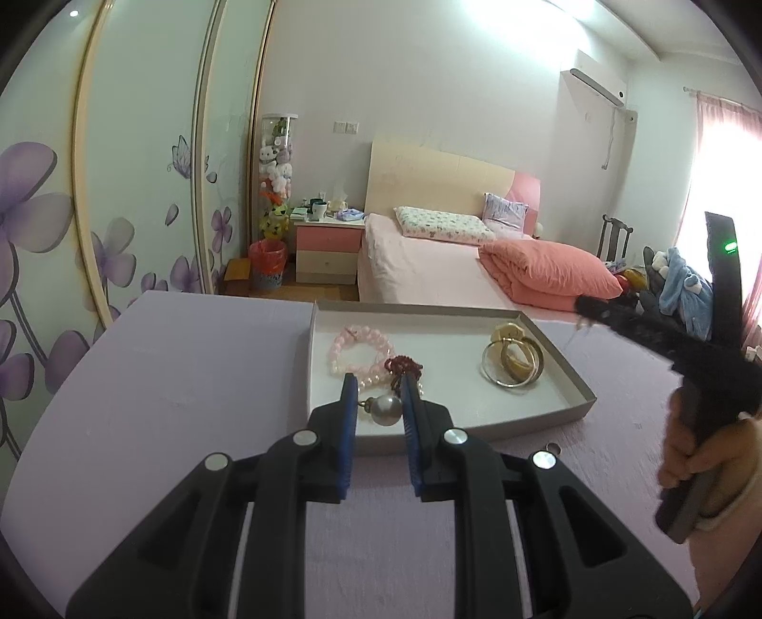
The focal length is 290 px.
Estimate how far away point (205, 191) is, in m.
1.197
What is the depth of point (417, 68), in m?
1.586
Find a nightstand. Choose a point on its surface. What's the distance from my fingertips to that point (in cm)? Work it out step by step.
Where the fingertips would meet: pixel (379, 387), depth ≈ 13.1 cm
Nightstand: pixel (326, 244), depth ≈ 189.2 cm
Ahead = object depth - fingertip depth = 189.2 - 13.1 = 176.1 cm
Right of the fingertips ≈ -35.1 cm
Down from the fingertips ≈ -48.1 cm
Total distance = √(ahead² + right² + down²) = √(176.1² + (-35.1)² + (-48.1)²) = 185.9 cm
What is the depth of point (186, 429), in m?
0.214
